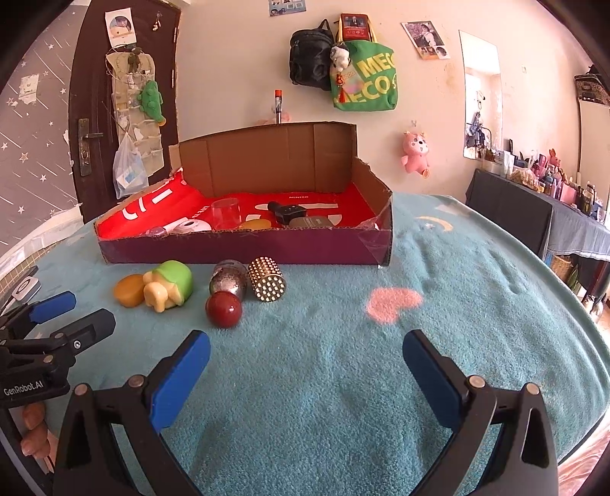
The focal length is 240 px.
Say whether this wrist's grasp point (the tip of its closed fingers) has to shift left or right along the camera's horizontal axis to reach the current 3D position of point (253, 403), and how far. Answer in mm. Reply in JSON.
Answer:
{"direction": "left", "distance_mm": 29}

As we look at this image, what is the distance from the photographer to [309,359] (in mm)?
132

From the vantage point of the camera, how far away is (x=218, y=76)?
3.166 feet

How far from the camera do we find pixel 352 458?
0.078 meters

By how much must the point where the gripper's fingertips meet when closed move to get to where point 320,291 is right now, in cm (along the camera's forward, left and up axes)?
(6.0, -1.1, 1.5)

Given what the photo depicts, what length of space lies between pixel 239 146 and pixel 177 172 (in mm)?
136

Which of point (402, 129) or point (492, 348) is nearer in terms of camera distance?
point (492, 348)

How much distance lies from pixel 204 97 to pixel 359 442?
5.191 ft

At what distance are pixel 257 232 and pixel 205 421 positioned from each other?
150mm

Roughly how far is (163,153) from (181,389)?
1450mm

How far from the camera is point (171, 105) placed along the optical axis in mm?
1022

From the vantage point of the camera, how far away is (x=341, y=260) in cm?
21.9

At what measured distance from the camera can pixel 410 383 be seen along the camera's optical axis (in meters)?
0.110

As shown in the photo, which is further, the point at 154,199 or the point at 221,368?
the point at 154,199

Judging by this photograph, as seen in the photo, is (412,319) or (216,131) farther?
(216,131)

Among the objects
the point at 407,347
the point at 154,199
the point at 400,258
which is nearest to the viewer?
the point at 407,347

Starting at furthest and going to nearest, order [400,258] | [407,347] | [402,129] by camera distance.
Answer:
[402,129], [400,258], [407,347]

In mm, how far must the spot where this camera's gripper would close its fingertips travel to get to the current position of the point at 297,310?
43

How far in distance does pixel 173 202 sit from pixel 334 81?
37.22 inches

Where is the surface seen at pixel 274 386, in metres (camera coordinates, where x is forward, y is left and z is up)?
(0.116, 0.017, -0.067)

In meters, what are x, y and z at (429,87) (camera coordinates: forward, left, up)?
(0.863, -0.673, 0.965)

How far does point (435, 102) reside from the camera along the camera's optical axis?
901mm

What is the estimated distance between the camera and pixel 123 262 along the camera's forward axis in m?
0.240

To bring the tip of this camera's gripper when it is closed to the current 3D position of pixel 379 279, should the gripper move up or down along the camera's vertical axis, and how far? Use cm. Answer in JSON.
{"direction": "up", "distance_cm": 2.3}

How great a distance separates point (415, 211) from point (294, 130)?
0.856 ft

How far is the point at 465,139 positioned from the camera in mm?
974

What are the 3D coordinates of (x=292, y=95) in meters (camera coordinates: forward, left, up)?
(1.013, 0.069, 0.907)
